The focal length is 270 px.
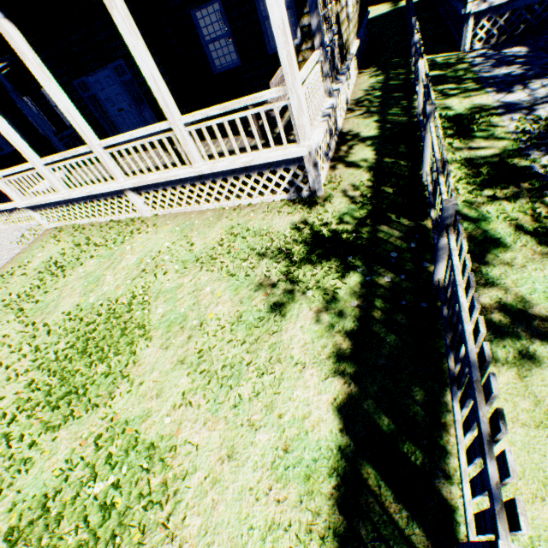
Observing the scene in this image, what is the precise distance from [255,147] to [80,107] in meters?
8.66

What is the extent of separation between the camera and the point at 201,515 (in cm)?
264

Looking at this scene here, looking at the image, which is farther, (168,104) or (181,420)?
(168,104)

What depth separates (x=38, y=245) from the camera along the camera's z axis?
29.6ft

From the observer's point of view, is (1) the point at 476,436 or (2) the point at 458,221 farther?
(2) the point at 458,221

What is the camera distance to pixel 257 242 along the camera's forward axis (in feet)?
17.3

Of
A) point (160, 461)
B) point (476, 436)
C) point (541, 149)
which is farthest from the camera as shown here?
point (541, 149)

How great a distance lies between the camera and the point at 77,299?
19.3 ft

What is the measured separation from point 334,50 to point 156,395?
347 inches

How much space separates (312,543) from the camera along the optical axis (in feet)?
7.47

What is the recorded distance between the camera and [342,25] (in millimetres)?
7707

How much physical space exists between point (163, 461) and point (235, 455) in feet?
2.76

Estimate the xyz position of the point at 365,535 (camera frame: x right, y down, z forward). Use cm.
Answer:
(74, 211, 221)

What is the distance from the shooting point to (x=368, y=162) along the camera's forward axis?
6125 millimetres

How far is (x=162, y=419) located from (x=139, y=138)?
10.6 metres

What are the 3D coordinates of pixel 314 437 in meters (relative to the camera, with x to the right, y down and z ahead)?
(0.41, 1.67, 2.79)

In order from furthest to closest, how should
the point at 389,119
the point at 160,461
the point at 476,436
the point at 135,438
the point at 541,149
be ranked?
1. the point at 389,119
2. the point at 541,149
3. the point at 135,438
4. the point at 160,461
5. the point at 476,436

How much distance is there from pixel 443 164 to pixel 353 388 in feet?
9.13

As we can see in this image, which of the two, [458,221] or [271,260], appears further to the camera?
[271,260]

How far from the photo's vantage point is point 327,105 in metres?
6.23

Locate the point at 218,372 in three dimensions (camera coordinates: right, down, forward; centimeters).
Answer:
(-74, 131, 366)

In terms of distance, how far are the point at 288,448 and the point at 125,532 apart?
183 centimetres

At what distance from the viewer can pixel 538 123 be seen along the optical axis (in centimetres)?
511
